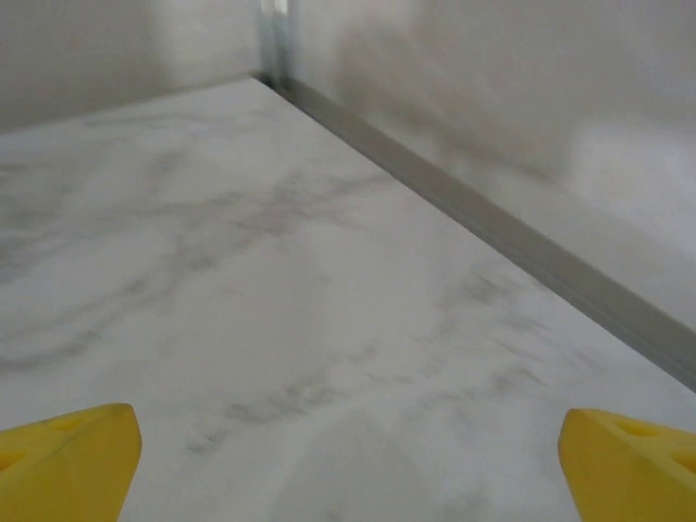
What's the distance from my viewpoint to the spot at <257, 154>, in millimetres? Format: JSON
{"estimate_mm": 341}
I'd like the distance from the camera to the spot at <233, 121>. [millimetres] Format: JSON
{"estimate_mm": 382}
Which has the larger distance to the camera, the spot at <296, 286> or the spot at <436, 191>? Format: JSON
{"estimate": "spot at <436, 191>"}
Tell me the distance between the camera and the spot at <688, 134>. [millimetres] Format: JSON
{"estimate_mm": 210}
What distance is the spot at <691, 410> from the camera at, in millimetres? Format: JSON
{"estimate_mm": 193}
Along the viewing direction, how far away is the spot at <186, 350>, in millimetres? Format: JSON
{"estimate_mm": 208}
